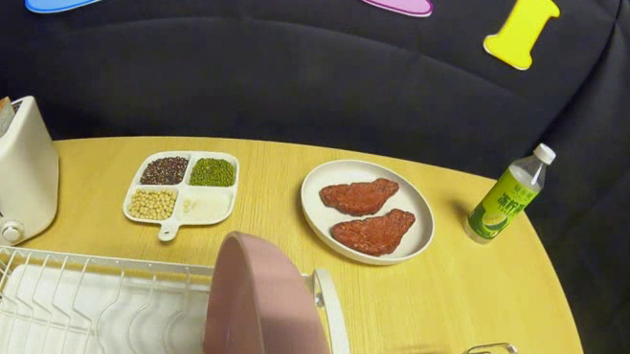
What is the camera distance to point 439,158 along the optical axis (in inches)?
29.19

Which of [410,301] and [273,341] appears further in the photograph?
[410,301]

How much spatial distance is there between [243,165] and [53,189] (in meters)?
0.292

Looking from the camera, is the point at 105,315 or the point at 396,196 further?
the point at 396,196

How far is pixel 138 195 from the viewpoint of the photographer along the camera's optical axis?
0.370m

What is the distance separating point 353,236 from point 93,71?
55.7 centimetres

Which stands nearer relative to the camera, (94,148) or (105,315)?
(105,315)

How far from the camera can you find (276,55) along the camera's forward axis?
51.2 centimetres

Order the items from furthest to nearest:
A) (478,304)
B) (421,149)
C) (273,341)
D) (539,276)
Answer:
(421,149) > (539,276) > (478,304) > (273,341)

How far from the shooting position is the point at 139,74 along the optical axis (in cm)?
47.4

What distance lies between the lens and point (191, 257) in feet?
1.063

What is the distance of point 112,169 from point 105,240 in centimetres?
15.9

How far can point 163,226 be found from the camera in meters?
0.337

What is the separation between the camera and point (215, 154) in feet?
1.536

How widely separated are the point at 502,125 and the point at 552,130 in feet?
0.760

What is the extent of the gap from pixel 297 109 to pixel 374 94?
15.3 cm

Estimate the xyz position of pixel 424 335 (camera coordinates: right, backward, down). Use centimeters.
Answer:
(13.2, -30.4, 20.3)

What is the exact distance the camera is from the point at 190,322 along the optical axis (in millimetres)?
251

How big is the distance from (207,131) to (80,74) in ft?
0.983

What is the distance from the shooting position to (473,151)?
0.743 meters

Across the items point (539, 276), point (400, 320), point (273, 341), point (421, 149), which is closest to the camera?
point (273, 341)

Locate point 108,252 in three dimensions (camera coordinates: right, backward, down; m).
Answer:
(-0.244, -0.303, 0.086)

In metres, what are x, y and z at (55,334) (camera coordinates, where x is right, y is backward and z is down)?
(-0.268, -0.196, 0.158)
